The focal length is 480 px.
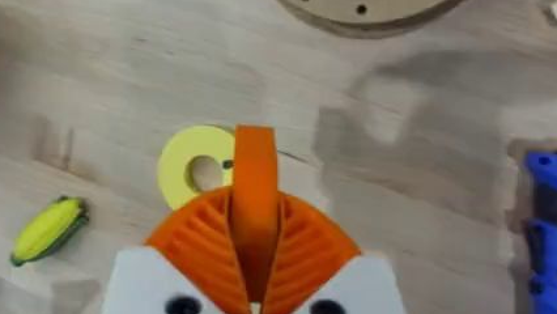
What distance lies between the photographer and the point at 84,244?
46.5 cm

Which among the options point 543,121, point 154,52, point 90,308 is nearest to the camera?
point 543,121

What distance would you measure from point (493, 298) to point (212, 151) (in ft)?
0.862

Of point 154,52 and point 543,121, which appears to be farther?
point 154,52

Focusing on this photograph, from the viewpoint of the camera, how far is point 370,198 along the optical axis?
0.412 meters

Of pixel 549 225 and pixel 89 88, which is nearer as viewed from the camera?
pixel 549 225

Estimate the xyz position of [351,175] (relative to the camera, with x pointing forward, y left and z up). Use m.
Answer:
(0.414, -0.061, -0.016)

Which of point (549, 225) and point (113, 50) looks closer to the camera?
point (549, 225)

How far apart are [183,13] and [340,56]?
0.476ft

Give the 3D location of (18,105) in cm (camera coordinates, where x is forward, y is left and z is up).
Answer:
(46.5, 26.2, 5.2)

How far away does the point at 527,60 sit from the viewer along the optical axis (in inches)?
15.14

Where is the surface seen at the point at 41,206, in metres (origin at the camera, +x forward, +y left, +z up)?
(0.470, 0.242, -0.050)

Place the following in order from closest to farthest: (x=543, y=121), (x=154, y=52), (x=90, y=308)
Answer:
(x=543, y=121), (x=154, y=52), (x=90, y=308)

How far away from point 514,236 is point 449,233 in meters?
0.048

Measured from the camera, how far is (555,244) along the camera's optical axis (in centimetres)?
35.7

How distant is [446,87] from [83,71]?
1.073 ft

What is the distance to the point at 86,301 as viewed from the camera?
0.470 m

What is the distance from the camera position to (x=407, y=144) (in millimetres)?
404

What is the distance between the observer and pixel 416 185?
405mm

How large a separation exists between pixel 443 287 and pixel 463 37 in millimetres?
203

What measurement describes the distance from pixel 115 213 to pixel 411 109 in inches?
11.34

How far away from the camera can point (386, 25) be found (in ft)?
1.298

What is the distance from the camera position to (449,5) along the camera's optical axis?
0.388m
